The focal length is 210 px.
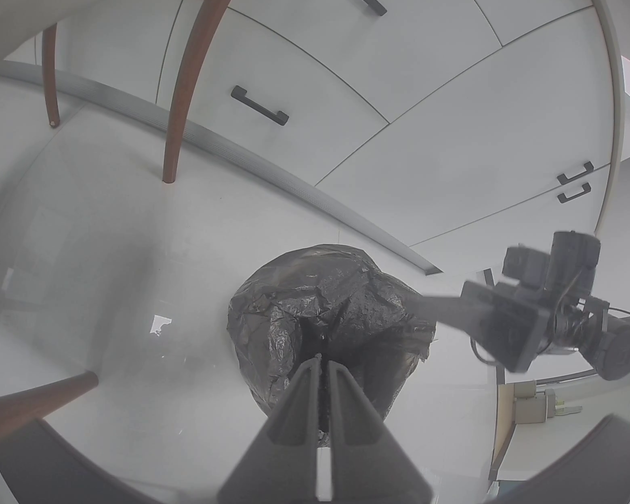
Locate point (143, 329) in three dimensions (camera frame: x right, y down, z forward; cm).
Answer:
(-28.9, 12.7, 27.9)

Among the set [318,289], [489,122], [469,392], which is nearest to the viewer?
[318,289]

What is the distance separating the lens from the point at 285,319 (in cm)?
18.0

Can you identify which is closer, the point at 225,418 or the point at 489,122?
the point at 489,122

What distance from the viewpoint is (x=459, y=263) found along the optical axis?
725 mm

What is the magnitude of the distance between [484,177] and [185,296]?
0.648 metres

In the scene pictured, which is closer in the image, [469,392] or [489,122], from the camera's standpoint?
[489,122]

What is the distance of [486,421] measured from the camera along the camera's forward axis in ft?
3.556

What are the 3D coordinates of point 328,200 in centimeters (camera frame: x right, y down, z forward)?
(3.7, -14.4, 57.5)

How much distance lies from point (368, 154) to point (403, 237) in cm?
33.5

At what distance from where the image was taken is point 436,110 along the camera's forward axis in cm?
26.8

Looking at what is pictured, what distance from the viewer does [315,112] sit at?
311 mm

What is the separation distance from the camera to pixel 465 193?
0.414 m

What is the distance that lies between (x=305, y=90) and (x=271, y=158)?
0.162 metres

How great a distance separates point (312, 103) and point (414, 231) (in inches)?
17.71

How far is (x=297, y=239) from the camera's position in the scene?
0.540m

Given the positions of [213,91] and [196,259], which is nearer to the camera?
[213,91]

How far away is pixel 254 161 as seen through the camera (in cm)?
47.2

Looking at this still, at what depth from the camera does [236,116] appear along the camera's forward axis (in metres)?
0.322

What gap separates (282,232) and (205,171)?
9.21 inches

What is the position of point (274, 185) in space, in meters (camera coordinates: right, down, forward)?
(-0.111, -0.179, 0.548)

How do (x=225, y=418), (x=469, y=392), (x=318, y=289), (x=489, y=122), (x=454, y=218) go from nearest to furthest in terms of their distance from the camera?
(x=318, y=289) < (x=489, y=122) < (x=225, y=418) < (x=454, y=218) < (x=469, y=392)

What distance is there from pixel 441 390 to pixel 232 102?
1.232 meters
